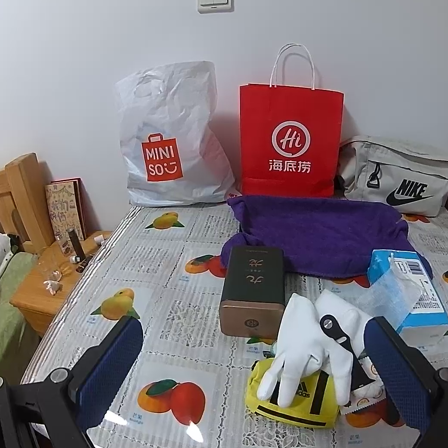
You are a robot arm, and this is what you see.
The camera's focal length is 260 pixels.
**Question:** To bring the blue tissue pack to the purple towel at x=323, y=237, should the robot move it toward the left or the right side of the image?
**Answer:** left

**Question:** The blue tissue pack is the target. Which way does the white Miniso bag at x=168, y=142 have to move in the image to reach it, right or left?
**Answer:** right

**Question:** quick depth q: does the blue tissue pack need to go farther from the cam or closer to the cam to get to the purple towel at x=323, y=237?
**Answer:** farther

**Question:** To place the grey Nike bag at x=400, y=177 at the horizontal centre of the image, should we move it left or right?
**Answer:** left

**Question:** Relative position in the image: is the red paper bag at x=291, y=142 right or left of the white Miniso bag at x=168, y=142?
**Answer:** right

**Question:** quick one: does the purple towel at x=323, y=237 move right or left to get to the dark box at x=254, y=288?
**Answer:** left

